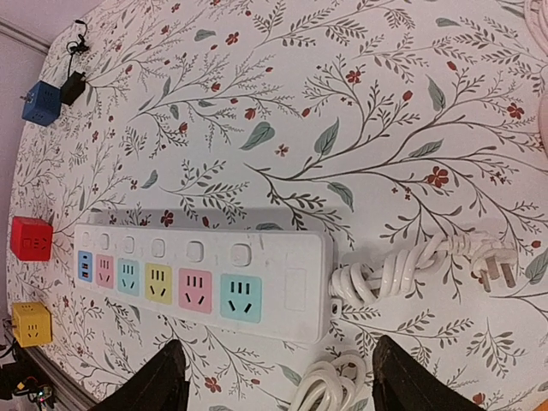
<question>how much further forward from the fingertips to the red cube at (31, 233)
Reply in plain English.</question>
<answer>For the fingertips to be even with the red cube at (31, 233), the arm must advance 22.8 centimeters.</answer>
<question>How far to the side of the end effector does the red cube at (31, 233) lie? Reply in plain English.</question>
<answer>To be in line with the red cube at (31, 233), the fingertips should slide 37.4 centimeters left.</answer>
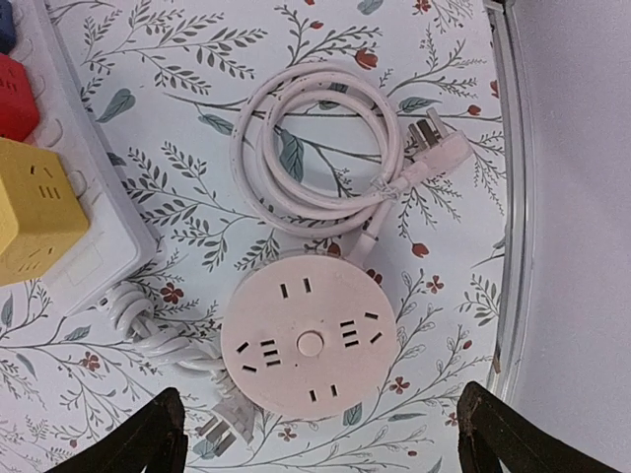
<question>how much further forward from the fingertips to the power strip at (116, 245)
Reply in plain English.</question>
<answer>For the fingertips to be even with the power strip at (116, 245), the arm must advance 8.6 centimeters.</answer>
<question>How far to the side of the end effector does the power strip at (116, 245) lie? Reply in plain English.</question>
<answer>To be in line with the power strip at (116, 245), the fingertips should slide 11.3 centimeters left.</answer>
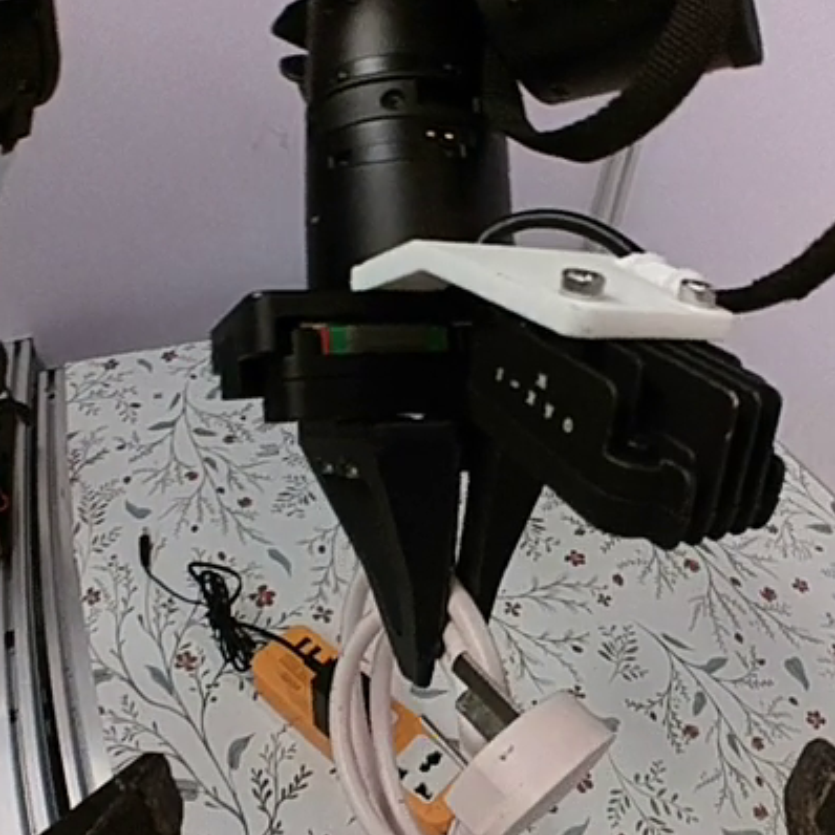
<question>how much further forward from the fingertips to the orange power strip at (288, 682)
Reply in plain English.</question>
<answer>For the fingertips to be even with the orange power strip at (288, 682), the arm must advance 24.4 centimeters.</answer>
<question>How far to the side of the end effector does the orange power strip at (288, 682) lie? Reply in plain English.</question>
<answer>To be in line with the orange power strip at (288, 682), the fingertips should slide 11.3 centimeters left.</answer>
